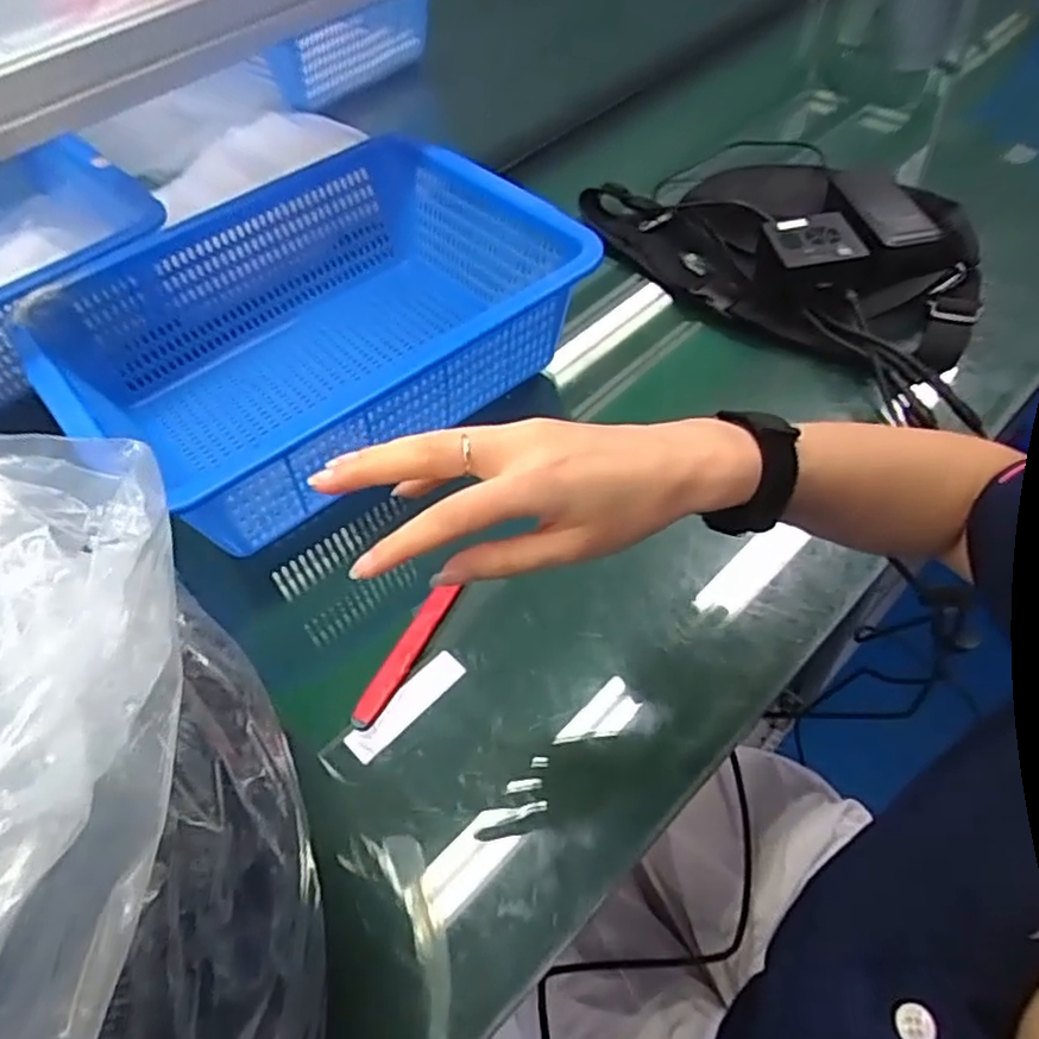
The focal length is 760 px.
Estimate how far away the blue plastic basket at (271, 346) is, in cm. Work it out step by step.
Edge pixels: (66, 436), (488, 171)
True span ~ 41.6 cm
Span in the image = sqrt((488 - 66)**2 + (436 - 171)**2) = 498 px
Distance = focal length * true span / span in the image = 760 * 41.6 / 498 = 63.5 cm
